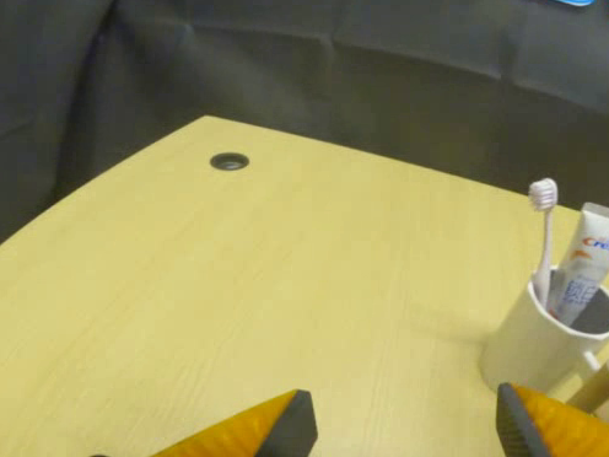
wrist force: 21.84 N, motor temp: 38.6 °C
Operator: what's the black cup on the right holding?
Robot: The cup is white, not black, and it holds a toothbrush and a tube of toothpaste.
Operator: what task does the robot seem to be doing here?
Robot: Probably reaching for the cup
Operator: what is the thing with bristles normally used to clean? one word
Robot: Teeth
Operator: what's the gap in depth from the toothpaste tube at column 585, row 256 to the yellow desk at column 176, row 321
[cm]
Robot: It's 10.9 cm farther away.
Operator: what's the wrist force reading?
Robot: 21.84 N
Operator: Tell me the distance between the camera and the spot at column 186, row 410. [cm]
Robot: Somewhere near 25.7 cm.
